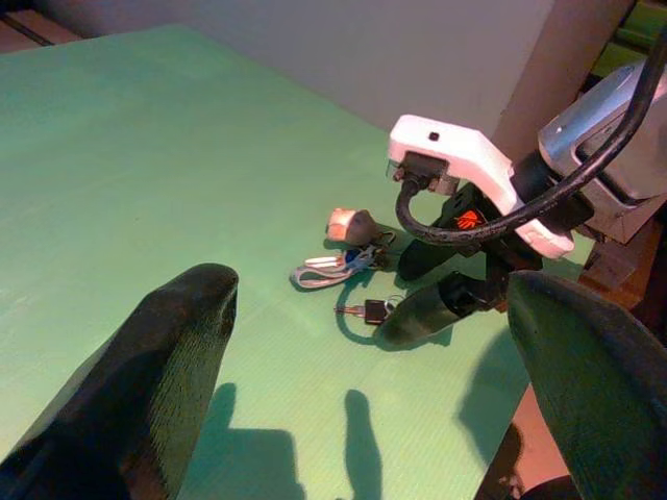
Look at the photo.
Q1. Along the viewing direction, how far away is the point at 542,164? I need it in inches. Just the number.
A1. 8.0

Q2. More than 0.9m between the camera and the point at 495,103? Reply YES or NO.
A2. NO

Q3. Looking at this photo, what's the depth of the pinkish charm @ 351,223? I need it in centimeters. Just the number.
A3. 32.0

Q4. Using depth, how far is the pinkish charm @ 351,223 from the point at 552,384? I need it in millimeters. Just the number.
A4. 244

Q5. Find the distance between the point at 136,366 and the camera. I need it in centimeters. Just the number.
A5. 6.1

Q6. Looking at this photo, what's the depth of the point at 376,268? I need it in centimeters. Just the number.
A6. 32.4

